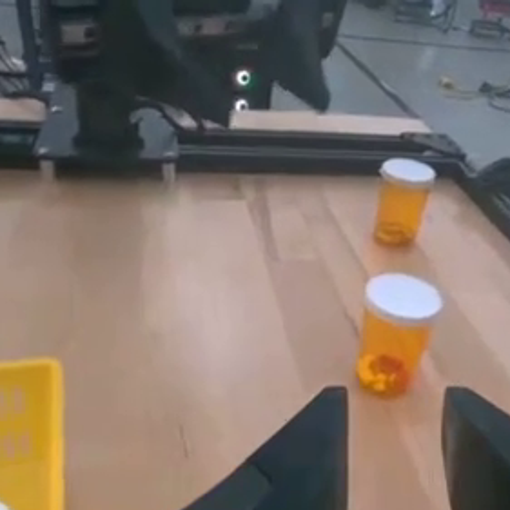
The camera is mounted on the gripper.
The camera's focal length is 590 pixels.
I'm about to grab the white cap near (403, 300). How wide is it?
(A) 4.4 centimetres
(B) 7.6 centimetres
A

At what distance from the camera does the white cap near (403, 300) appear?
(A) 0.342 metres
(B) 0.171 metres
A

